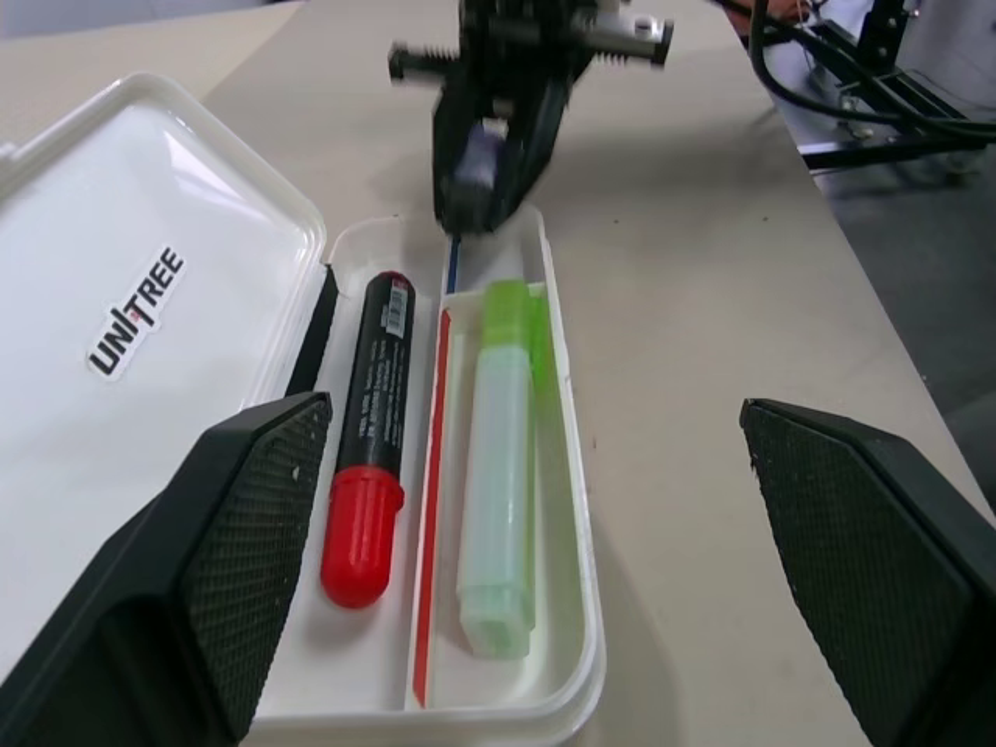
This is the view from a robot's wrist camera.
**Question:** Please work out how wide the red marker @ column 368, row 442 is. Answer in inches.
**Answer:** 0.7 inches.

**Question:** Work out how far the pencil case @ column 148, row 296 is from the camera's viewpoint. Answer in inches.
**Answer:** 7.5 inches.

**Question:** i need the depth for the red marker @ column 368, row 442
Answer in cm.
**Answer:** 18.3 centimeters.

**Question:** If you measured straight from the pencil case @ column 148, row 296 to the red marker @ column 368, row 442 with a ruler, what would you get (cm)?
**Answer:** 8.3 centimeters.

